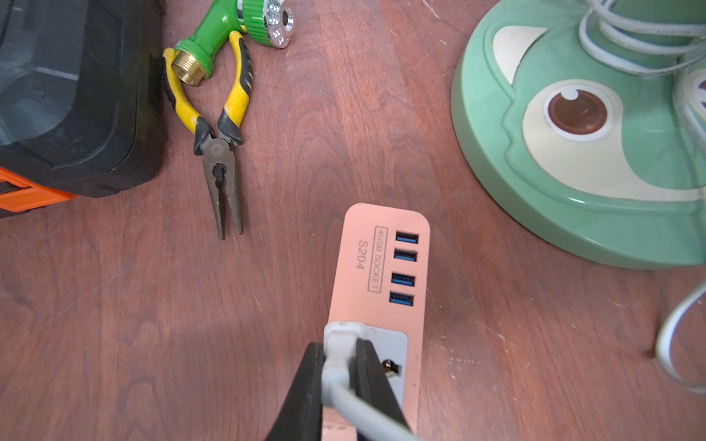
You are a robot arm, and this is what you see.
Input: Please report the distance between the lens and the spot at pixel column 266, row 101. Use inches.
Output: 8.4
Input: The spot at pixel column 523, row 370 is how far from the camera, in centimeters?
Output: 15.2
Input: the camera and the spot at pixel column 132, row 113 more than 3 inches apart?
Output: yes
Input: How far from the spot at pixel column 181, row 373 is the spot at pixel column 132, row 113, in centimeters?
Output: 16.3
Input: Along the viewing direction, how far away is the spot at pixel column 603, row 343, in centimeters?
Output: 15.4
